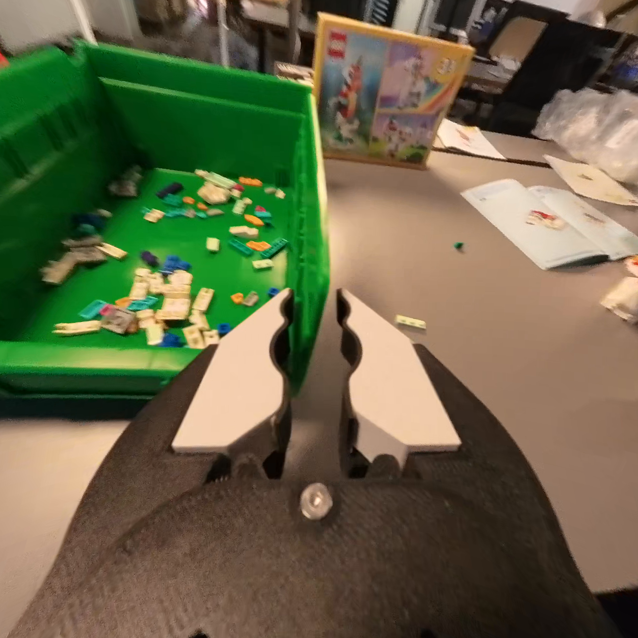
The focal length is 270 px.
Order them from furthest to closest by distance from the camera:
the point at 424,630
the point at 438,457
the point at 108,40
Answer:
the point at 108,40 > the point at 438,457 > the point at 424,630

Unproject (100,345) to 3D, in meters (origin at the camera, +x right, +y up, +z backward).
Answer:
(-0.143, -0.017, -0.175)

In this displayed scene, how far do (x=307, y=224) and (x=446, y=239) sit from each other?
23.8 centimetres

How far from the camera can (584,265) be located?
0.336 metres

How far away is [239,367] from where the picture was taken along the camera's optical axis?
85 mm

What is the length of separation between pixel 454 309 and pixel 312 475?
7.56 inches

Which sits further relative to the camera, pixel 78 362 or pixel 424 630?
pixel 78 362

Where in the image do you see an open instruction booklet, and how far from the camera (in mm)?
(552,224), 355 mm

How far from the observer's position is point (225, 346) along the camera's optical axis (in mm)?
93

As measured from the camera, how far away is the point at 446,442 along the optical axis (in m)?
0.064

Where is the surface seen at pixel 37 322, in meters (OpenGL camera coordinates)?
(-0.188, -0.002, -0.179)

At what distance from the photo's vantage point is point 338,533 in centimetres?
4.6

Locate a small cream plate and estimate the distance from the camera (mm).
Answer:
(410,321), 230 mm

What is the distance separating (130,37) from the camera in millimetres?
3528

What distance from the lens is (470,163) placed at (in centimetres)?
49.2

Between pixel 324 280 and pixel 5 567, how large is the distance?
18.2cm

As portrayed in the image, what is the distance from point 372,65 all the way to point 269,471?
44.5 centimetres

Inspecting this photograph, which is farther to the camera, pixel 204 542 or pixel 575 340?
pixel 575 340

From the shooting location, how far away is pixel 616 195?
1.638 ft

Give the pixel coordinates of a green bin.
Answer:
(312, 179)

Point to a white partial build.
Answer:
(621,303)

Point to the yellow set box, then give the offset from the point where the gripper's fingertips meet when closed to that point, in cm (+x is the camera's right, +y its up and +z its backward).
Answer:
[383,93], offset (8.4, 28.1, -20.0)
